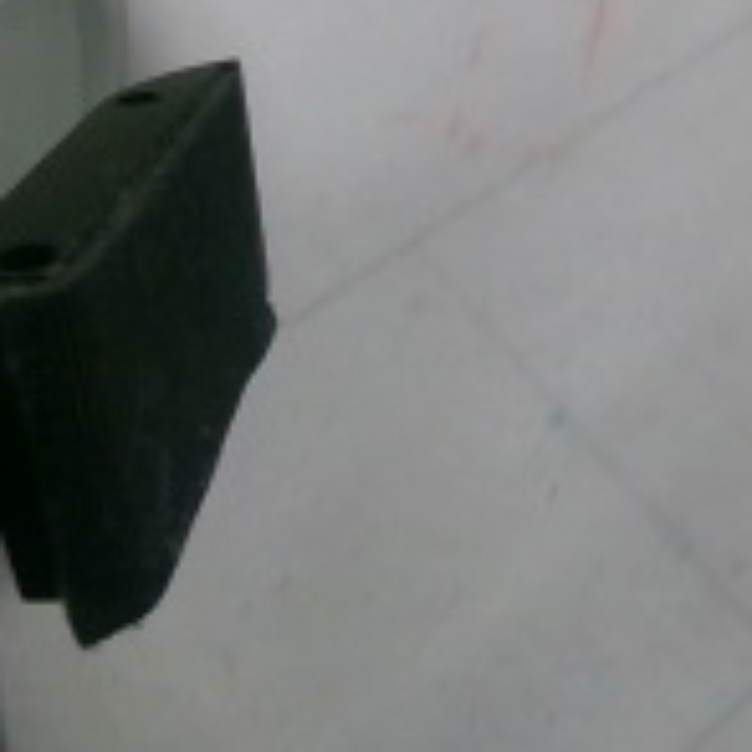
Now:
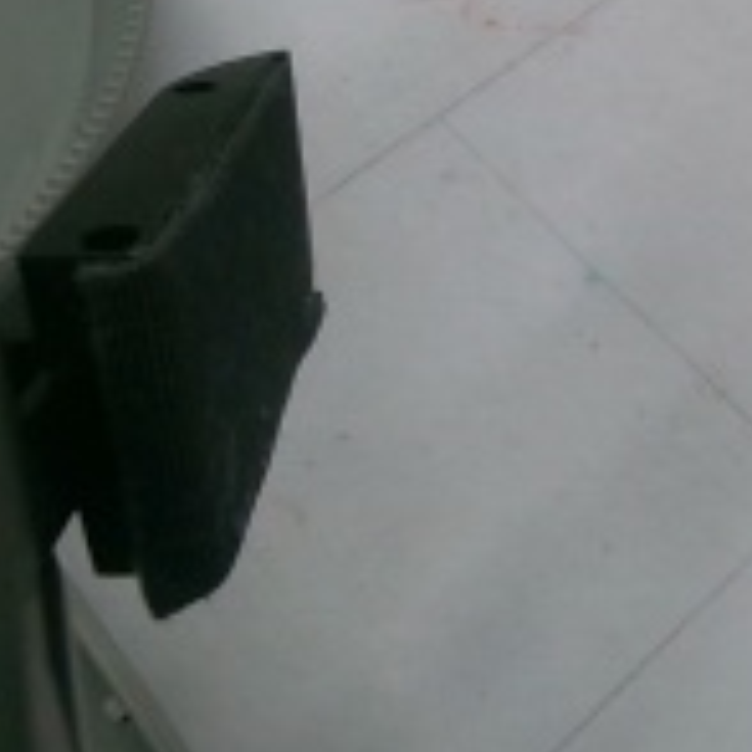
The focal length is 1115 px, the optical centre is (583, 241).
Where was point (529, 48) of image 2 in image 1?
[512, 172]
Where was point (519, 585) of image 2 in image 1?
out of view
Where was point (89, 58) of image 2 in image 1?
hidden
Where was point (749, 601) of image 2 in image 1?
out of view
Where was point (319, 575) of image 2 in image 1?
[245, 732]
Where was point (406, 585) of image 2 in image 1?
[335, 748]
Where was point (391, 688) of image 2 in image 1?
out of view
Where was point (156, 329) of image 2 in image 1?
on the gripper
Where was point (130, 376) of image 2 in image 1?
on the gripper
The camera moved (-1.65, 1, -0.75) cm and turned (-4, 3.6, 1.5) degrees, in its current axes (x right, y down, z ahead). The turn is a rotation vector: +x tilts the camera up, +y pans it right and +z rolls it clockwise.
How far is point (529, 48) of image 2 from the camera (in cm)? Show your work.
Same point in image 1: (512, 172)
Lens distortion: small
Without the rotation = (512, 172) rotated by (4, -3.6, -1.5) degrees = (438, 96)
Disparity in x = 438 − 529 = -91 px
Pixels from centre = 438 − 583 = -145 px
Depth = (focal length × move right − pixels from centre × move ahead) ÷ disparity = (1115 × (-1.65) − (-145) × (-0.75)) ÷ (-91) = (-1839.75 − 108.75) ÷ (-91) = -1948.5 ÷ (-91) = 21.4 cm
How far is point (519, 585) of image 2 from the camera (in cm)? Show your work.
Same point in image 1: out of view, so can't triangulate
Depth by eye ≈ 16.3 cm
